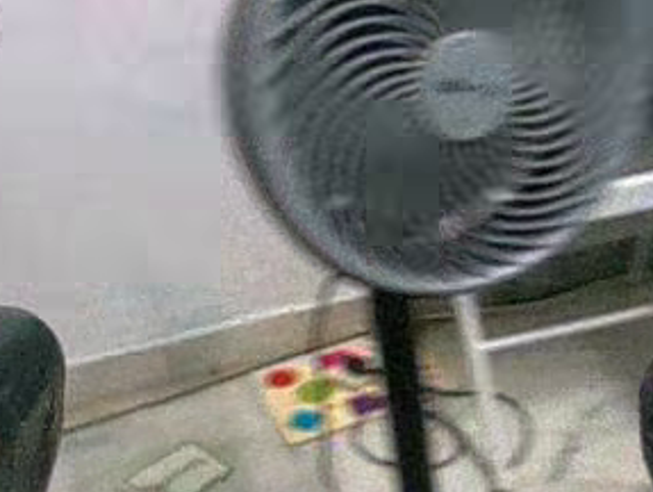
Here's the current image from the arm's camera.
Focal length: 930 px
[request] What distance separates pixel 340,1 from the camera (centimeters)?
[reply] 51.3 cm
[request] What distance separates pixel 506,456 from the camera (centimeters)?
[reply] 119.5 cm
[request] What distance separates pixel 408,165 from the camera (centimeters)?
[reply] 55.5 cm
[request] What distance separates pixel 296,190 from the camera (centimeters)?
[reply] 52.8 cm
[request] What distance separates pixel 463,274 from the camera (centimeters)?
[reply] 57.4 cm
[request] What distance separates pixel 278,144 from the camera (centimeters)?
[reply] 51.8 cm
